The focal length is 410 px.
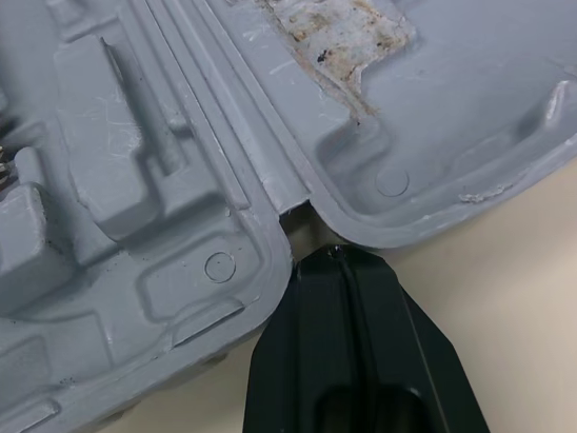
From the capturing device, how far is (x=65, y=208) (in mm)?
108

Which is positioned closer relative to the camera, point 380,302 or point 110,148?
point 380,302

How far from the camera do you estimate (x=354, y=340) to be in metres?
0.064

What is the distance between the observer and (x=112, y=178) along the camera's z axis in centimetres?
9.9

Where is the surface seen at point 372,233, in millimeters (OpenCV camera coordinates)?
(17, 3, 83)

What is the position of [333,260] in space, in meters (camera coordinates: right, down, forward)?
(0.009, 0.009, 0.081)

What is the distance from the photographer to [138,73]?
0.380 ft

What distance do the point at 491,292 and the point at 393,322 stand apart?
0.044 m

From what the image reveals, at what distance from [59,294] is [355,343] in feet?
0.253

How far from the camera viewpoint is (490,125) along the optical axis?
0.101 metres

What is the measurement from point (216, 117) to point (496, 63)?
7.4 cm

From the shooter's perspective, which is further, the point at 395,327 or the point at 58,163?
the point at 58,163

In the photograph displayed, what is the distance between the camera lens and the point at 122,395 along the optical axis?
0.081m

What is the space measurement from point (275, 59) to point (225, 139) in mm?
26

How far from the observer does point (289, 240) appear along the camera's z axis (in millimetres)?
92

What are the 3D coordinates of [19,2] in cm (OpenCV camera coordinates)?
(-9.2, -7.3, 14.4)

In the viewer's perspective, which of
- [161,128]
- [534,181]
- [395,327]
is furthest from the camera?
[161,128]

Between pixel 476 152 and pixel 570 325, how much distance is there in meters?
0.045

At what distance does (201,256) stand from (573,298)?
8.7 cm

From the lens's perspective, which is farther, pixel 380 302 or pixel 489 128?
pixel 489 128

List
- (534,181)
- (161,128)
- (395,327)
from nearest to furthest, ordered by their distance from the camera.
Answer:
(395,327) < (534,181) < (161,128)

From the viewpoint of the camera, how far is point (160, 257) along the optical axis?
101mm

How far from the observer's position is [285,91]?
3.97 inches
